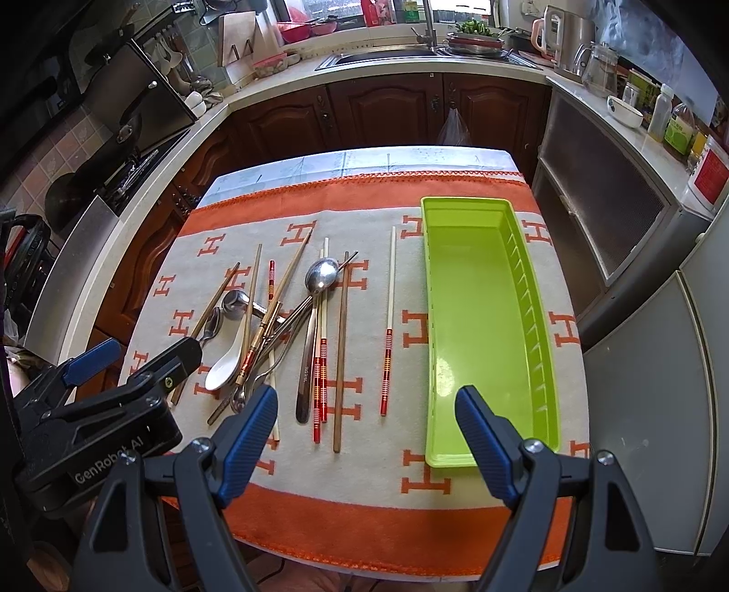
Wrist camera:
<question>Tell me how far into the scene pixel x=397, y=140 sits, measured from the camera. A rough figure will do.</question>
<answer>Around 83 cm.</answer>
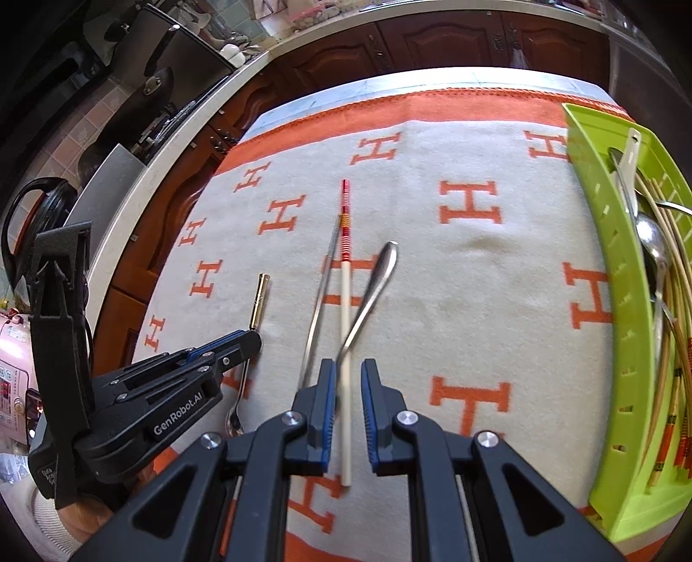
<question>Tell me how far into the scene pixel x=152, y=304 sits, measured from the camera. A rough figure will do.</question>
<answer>Around 30 cm.</answer>
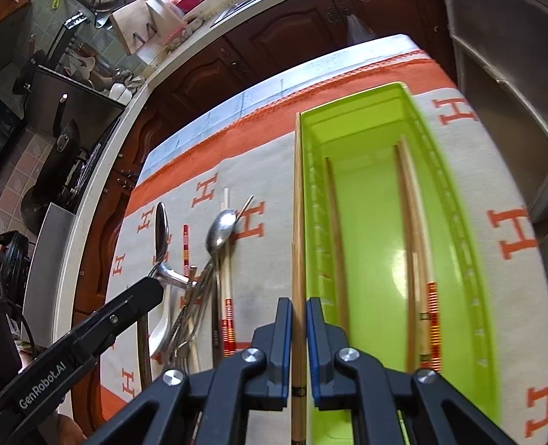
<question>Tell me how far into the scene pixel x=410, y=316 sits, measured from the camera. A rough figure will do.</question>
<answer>Around 16 cm.</answer>
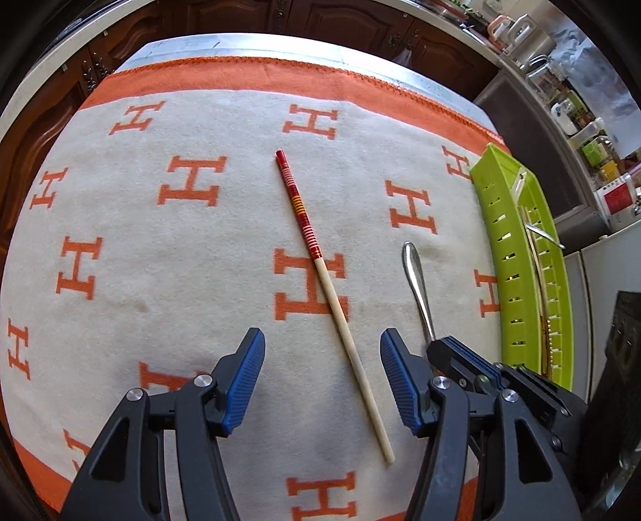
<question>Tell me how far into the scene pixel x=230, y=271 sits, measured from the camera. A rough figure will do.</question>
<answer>Around 14 cm.</answer>
